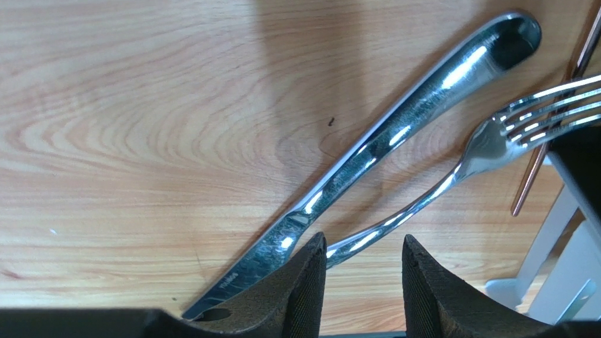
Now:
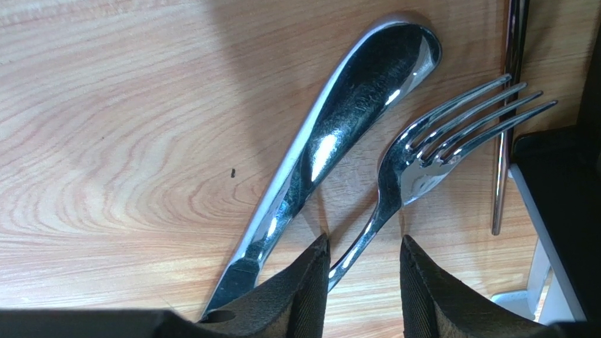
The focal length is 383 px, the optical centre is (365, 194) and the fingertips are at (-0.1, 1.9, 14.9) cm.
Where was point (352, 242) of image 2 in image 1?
[403, 206]
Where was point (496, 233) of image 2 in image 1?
[515, 215]
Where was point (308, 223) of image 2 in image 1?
[371, 182]
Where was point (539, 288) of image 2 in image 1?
[531, 277]
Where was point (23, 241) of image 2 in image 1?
[95, 162]
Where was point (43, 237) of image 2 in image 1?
[118, 160]
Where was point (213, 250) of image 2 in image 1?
[272, 199]
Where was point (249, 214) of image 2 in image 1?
[324, 167]
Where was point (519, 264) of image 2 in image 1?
[519, 250]
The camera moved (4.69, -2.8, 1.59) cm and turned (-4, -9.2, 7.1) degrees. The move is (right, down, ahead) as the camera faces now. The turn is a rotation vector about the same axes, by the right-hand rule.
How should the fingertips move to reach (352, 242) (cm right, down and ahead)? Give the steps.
In image 1: (403, 206)
Lens distortion: small
With the camera's turn undone = (403, 206) rotated by (4, 9.2, -7.1) degrees = (466, 170)
Disparity in x = 466 − 352 = 114 px
Pixels from centre = 466 − 365 = 101 px
Depth = (focal length × move right − pixels from centre × move ahead) / disparity = (383 × 4.69 − 101 × 1.59) / 114 = (1796.27 − 160.59) / 114 = 1635.68 / 114 = 14.3 cm
Right of the camera = (x − centre x) × depth / focal length = (352 − 365) × 14.3 / 383 = -0.5 cm
Down from the camera = (y − centre y) × depth / focal length = (242 − 194) × 14.3 / 383 = 1.8 cm
From the fingertips = (right, down, depth) − fingertips = (-0.5, 1.8, 14.3) − (-0.1, 1.9, 14.9) = (-0.4, -0.1, -0.6) cm
Would the fingertips close on that exact spot? yes
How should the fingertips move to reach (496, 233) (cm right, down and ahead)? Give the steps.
In image 1: (515, 215)
Lens distortion: small
With the camera's turn undone = (515, 215) rotated by (4, 9.2, -7.1) degrees = (591, 165)
Disparity in x = 591 − 496 = 95 px
Pixels from centre = 591 − 365 = 226 px
Depth = (focal length × move right − pixels from centre × move ahead) / disparity = (383 × 4.69 − 226 × 1.59) / 95 = (1796.27 − 359.34) / 95 = 1436.93 / 95 = 15.1 cm
Right of the camera = (x − centre x) × depth / focal length = (496 − 365) × 15.1 / 383 = 5.2 cm
Down from the camera = (y − centre y) × depth / focal length = (233 − 194) × 15.1 / 383 = 1.5 cm
From the fingertips = (right, down, depth) − fingertips = (5.2, 1.5, 15.1) − (-0.1, 1.9, 14.9) = (5.3, -0.4, 0.2) cm
Would the fingertips close on that exact spot? no
